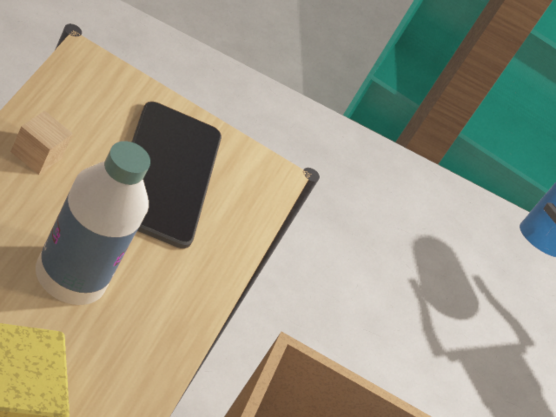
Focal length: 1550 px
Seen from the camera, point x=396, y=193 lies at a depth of 2.055 m.
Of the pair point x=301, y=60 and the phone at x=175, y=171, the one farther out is point x=301, y=60.
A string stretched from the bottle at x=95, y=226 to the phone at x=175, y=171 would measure 0.198 m.
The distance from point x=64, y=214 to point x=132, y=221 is 0.052 m.
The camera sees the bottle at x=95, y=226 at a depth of 1.104 m.
